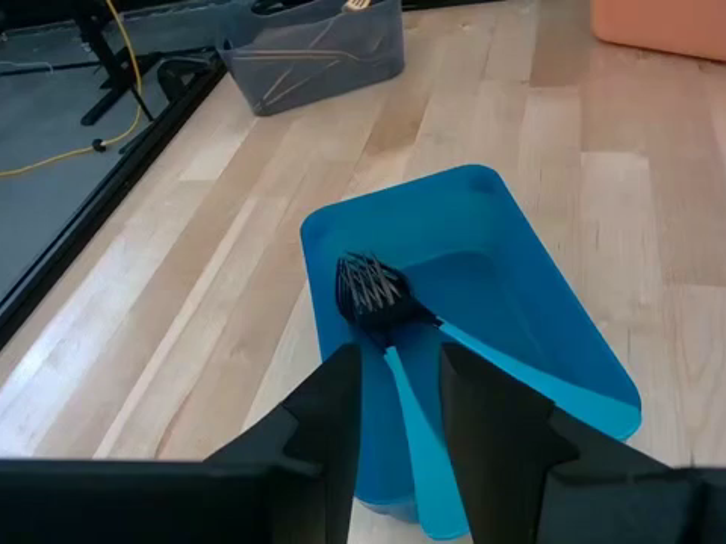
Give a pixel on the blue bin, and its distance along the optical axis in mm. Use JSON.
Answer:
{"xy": [552, 327], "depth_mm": 269}

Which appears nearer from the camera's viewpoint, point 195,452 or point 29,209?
point 195,452

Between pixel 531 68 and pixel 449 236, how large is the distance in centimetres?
25.8

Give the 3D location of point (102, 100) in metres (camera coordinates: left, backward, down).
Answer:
(1.518, -2.805, -0.998)

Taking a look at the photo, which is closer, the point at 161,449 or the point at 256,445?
the point at 256,445

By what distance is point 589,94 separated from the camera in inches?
17.51

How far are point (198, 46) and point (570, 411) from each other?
3309mm

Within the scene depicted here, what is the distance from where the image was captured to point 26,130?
282.5 centimetres

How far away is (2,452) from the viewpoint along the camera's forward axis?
1.059 ft

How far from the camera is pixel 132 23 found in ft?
11.549

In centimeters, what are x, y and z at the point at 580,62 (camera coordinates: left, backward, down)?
(-21.2, -48.3, -20.5)

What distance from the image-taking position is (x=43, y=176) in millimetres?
2424

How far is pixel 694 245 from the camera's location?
31.6 cm

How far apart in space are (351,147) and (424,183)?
0.583ft

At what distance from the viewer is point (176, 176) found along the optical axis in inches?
19.84

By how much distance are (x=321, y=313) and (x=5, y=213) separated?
8.524 feet

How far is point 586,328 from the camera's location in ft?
0.755

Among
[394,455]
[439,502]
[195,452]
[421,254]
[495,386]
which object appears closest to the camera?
[495,386]
